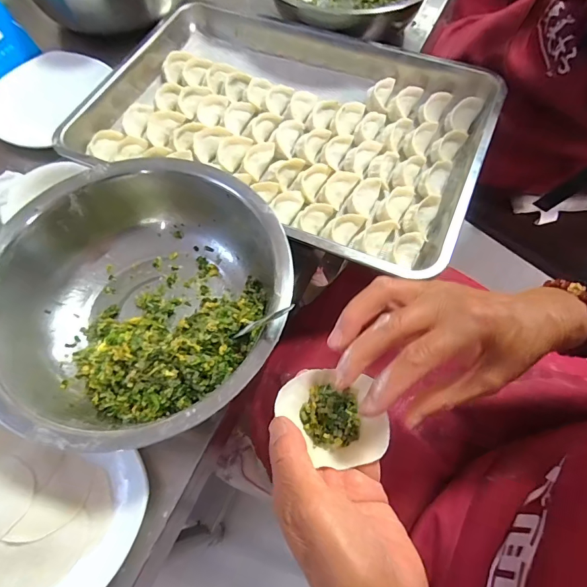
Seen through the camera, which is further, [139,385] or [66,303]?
[66,303]

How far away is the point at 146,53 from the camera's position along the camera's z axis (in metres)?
0.59

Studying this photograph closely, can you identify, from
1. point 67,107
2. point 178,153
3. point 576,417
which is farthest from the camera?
point 67,107

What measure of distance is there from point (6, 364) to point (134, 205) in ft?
0.65

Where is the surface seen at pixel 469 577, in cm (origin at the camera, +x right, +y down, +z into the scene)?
(13.7, 22.2, 29.0)

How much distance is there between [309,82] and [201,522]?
79.3cm

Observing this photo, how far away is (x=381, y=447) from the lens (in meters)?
0.24

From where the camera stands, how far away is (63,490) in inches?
13.02

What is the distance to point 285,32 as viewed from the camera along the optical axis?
0.61 meters

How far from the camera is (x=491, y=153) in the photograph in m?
0.61

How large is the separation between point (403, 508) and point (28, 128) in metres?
0.68

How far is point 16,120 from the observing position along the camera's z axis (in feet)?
1.84

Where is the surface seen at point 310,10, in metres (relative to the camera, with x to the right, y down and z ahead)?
(0.024, -0.387, 0.561)

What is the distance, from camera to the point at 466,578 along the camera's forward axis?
29.1 centimetres

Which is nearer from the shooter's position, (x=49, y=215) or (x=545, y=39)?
(x=49, y=215)

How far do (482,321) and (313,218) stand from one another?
0.889 ft

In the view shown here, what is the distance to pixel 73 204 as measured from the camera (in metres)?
0.41

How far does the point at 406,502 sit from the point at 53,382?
340 millimetres

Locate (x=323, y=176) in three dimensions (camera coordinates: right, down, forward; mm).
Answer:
(38, -145, 497)

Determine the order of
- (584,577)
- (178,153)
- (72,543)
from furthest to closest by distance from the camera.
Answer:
(178,153) → (72,543) → (584,577)

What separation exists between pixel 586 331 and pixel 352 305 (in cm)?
15.1

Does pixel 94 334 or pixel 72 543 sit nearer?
pixel 72 543

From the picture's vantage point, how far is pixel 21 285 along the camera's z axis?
381 mm
